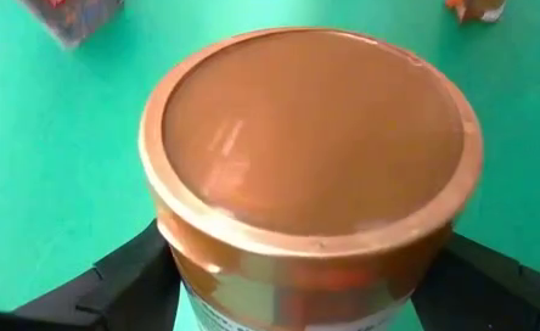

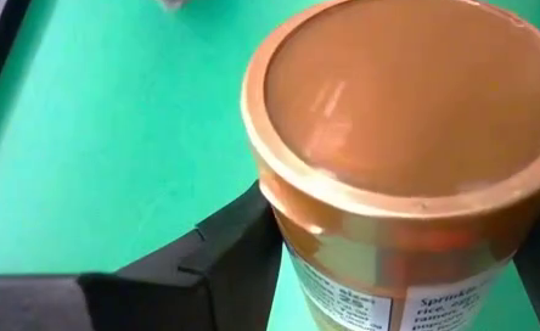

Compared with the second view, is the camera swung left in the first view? No.
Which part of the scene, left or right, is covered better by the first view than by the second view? Right.
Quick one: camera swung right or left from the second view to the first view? Right.
